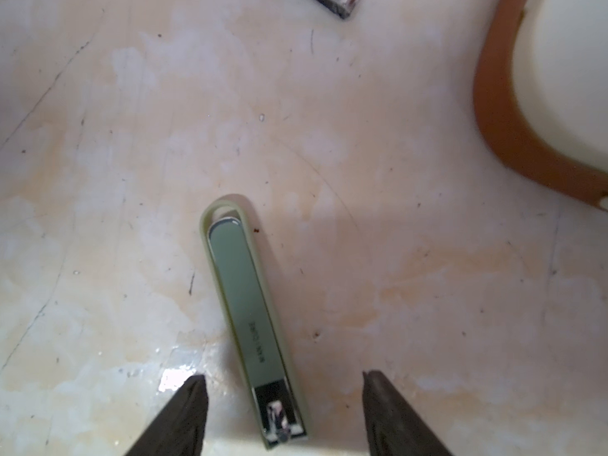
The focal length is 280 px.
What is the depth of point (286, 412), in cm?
10.7
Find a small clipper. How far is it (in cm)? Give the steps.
Position in the image: (247, 306)
Endpoints: (230, 328), (276, 314)
Span in pixels = √((276 - 230)² + (328 - 314)²) = 48 px
Real span ≈ 1.9 cm
Distance = focal length × real span / span in pixels = 280 × 1.9 / 48 = 11.1 cm
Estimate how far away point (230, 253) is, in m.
0.112
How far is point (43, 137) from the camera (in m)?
0.120
